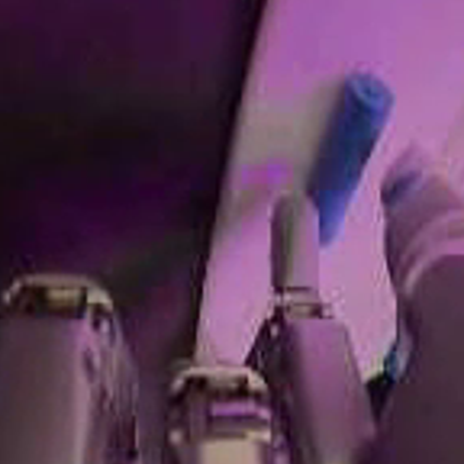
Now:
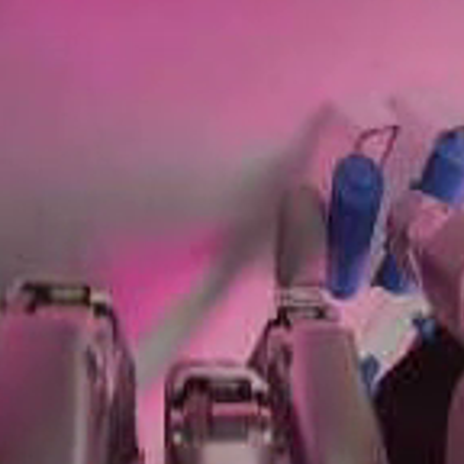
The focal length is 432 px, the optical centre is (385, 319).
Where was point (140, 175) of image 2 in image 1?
[402, 62]
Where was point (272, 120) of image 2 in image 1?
out of view
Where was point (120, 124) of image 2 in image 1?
[409, 23]
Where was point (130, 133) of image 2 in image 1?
[410, 32]
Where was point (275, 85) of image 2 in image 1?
out of view
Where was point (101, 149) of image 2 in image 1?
[394, 34]
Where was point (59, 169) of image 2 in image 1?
[372, 34]
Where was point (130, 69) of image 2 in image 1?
out of view
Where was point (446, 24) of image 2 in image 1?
out of view
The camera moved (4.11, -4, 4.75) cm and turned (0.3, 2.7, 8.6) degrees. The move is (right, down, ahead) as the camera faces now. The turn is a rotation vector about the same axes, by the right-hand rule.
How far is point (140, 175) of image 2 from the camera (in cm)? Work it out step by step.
In image 1: (402, 62)
Lens distortion: too large to triangulate
Depth by eye ≈ 8.1 cm
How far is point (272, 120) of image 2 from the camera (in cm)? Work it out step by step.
In image 1: out of view, so can't triangulate
Depth by eye ≈ 10.2 cm
